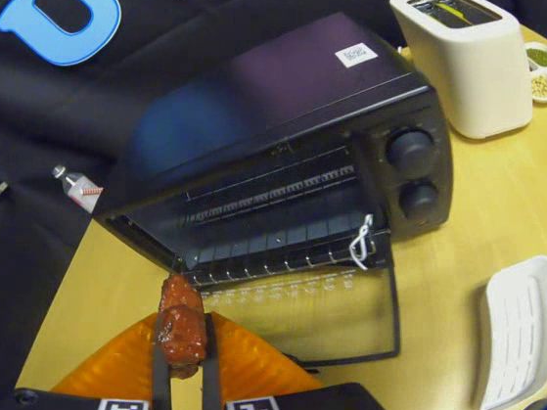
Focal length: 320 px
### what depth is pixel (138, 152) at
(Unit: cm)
33.5 centimetres.

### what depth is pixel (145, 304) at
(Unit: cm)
44.6 centimetres.

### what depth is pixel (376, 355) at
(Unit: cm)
26.1 centimetres.

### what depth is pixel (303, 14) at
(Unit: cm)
59.1 centimetres.

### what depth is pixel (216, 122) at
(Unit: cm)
28.6 centimetres.

